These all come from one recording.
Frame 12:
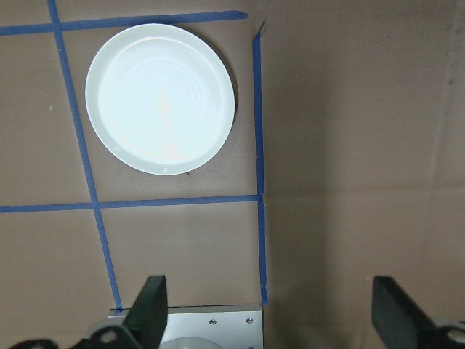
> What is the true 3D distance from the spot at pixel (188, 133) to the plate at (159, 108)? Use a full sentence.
The distance separating the spot at pixel (188, 133) and the plate at (159, 108) is roughly 4.8 centimeters.
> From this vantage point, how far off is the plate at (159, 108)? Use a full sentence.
The plate at (159, 108) is at a depth of 43.2 centimeters.
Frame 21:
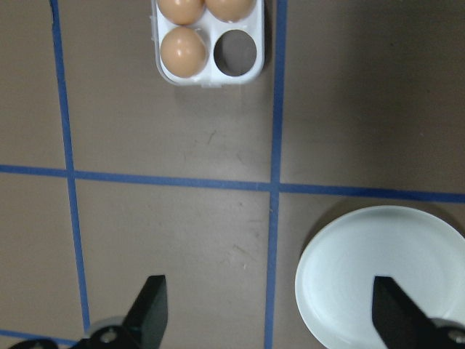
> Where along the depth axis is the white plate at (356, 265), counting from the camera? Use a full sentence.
The distance between the camera and the white plate at (356, 265) comes out to 36.4 centimeters.
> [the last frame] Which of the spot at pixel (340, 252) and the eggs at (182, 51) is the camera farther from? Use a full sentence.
As for the spot at pixel (340, 252) and the eggs at (182, 51), the farther away is the spot at pixel (340, 252).
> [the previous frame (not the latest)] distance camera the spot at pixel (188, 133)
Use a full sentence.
The distance from the camera to the spot at pixel (188, 133) is 44.2 centimeters.
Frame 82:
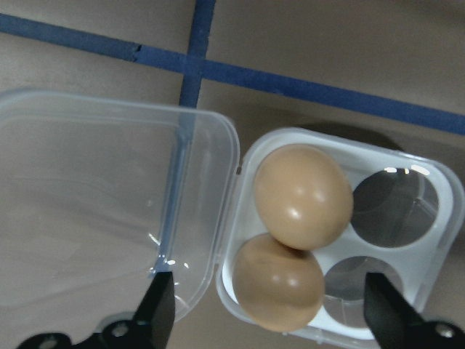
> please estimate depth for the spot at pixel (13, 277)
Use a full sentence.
The z-distance from the camera to the spot at pixel (13, 277) is 20.5 centimeters.
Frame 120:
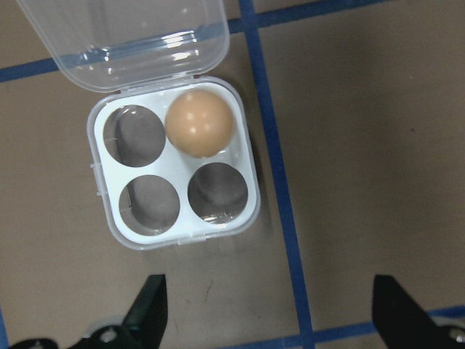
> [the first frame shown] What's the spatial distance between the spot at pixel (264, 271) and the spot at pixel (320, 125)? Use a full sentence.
The distance of the spot at pixel (264, 271) from the spot at pixel (320, 125) is about 23.7 centimeters.
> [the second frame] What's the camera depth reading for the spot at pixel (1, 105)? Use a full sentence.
The distance between the lens and the spot at pixel (1, 105) is 39.3 centimeters.
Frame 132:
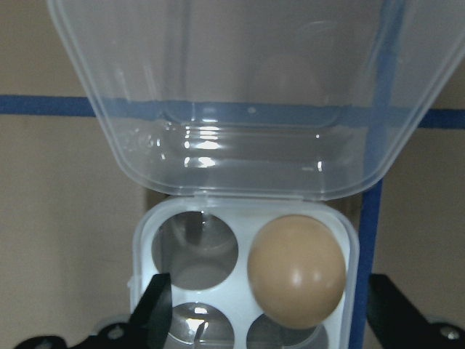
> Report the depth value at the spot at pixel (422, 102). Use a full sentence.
The camera is separated from the spot at pixel (422, 102) by 17.2 centimeters.
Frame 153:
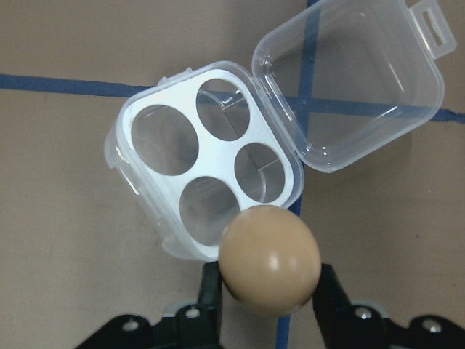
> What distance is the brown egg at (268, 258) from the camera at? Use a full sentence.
The depth at the brown egg at (268, 258) is 12.9 centimeters.
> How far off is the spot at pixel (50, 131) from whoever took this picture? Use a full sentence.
The depth of the spot at pixel (50, 131) is 25.0 centimeters.
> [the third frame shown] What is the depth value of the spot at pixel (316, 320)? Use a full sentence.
The range from the camera to the spot at pixel (316, 320) is 17.2 centimeters.
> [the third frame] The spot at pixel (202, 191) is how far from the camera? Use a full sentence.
The spot at pixel (202, 191) has a depth from the camera of 19.7 centimeters.
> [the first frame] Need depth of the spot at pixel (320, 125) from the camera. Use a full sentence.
The range from the camera to the spot at pixel (320, 125) is 43.9 centimeters.
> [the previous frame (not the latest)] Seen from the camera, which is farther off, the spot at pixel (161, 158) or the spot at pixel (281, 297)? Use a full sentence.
Between the spot at pixel (161, 158) and the spot at pixel (281, 297), the one lying at greater depth is the spot at pixel (161, 158).
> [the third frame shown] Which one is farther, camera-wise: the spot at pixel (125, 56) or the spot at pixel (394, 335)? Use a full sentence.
Depth comparison of the spot at pixel (125, 56) and the spot at pixel (394, 335): the farther is the spot at pixel (125, 56).
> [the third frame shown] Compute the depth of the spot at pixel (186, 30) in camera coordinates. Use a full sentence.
The spot at pixel (186, 30) appears at a camera distance of 17.9 centimeters.
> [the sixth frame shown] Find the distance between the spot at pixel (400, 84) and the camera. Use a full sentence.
In camera coordinates, the spot at pixel (400, 84) has a depth of 26.4 centimeters.
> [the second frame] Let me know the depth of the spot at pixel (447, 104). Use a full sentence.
The spot at pixel (447, 104) lies at roughly 31.7 centimeters from the camera.
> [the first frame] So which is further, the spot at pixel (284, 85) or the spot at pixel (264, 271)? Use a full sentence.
Measured from the camera, the farther of the spot at pixel (284, 85) and the spot at pixel (264, 271) is the spot at pixel (264, 271).
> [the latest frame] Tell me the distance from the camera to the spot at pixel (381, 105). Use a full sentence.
The spot at pixel (381, 105) lies at roughly 26.4 centimeters from the camera.
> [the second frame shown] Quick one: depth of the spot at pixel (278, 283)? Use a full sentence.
The z-distance from the camera to the spot at pixel (278, 283) is 38.8 centimeters.
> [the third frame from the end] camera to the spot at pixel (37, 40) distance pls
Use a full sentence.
The distance between the lens and the spot at pixel (37, 40) is 22.8 centimeters.
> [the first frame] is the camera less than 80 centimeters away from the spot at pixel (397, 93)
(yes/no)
Yes
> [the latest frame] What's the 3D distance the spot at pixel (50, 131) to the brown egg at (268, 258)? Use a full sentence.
Measured point to point, the spot at pixel (50, 131) and the brown egg at (268, 258) are 20.4 centimeters apart.
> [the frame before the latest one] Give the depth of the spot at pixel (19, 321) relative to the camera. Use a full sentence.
The range from the camera to the spot at pixel (19, 321) is 19.5 centimeters.
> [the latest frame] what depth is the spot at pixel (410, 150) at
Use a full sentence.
The range from the camera to the spot at pixel (410, 150) is 27.0 centimeters.
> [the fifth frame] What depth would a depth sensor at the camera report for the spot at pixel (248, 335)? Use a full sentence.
From where the picture was taken, the spot at pixel (248, 335) is about 16.7 centimeters away.
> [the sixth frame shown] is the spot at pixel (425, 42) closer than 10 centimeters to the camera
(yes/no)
No
